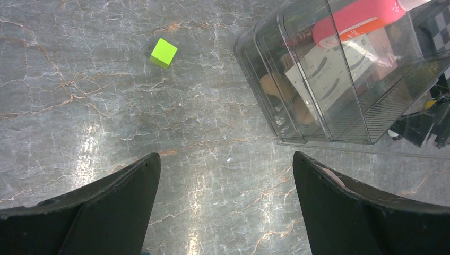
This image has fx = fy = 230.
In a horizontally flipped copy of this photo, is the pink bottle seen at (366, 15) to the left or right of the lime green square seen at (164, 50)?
Left.
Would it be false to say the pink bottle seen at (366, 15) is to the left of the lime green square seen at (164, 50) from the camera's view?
Yes.
